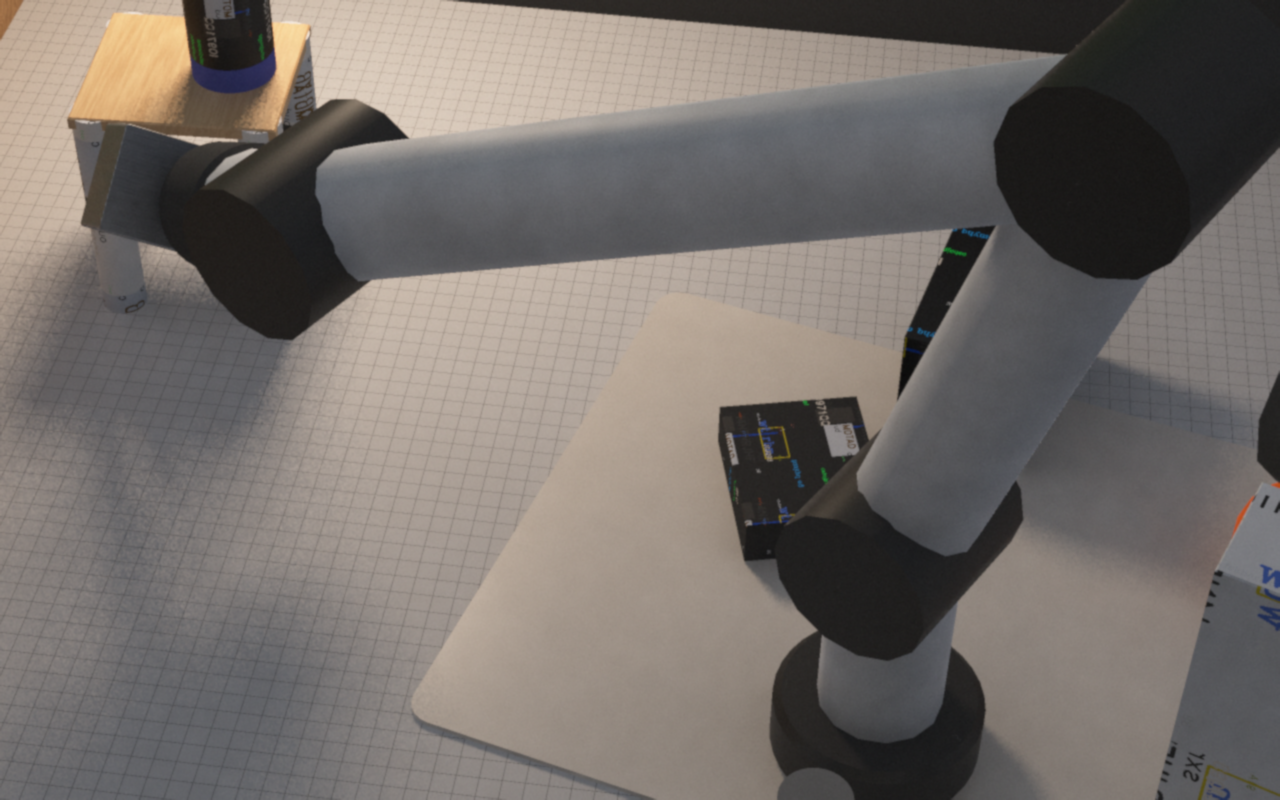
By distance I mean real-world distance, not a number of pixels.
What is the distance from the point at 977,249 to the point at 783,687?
0.983ft

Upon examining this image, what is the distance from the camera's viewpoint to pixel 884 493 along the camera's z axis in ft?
3.291

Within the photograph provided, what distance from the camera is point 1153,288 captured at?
1.408 meters

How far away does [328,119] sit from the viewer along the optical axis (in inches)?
41.46

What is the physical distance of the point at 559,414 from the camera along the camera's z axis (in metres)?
1.322

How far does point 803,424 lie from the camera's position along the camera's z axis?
4.185 feet

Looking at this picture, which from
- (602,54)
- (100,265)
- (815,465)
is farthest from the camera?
(602,54)

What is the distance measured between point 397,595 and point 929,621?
0.321 meters

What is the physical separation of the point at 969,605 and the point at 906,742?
13.0 cm

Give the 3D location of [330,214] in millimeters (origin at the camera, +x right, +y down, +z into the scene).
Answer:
(-131, -79, 1018)

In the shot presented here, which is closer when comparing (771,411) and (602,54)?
(771,411)

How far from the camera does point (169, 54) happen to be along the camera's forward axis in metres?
1.332

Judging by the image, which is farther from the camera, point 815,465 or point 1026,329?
point 815,465

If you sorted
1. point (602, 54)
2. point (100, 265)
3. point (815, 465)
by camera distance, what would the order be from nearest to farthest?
point (815, 465) → point (100, 265) → point (602, 54)

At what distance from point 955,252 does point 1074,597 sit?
0.203 metres

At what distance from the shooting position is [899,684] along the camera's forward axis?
42.56 inches

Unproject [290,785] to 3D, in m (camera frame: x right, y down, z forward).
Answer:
(-0.165, 0.182, 1.133)

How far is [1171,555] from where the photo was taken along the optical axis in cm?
124.6

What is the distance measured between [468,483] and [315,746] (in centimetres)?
19.0

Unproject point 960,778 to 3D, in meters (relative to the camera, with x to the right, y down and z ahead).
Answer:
(0.150, 0.177, 1.120)

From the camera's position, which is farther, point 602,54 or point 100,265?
point 602,54

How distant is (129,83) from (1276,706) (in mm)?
690

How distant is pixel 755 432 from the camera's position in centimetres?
127.1
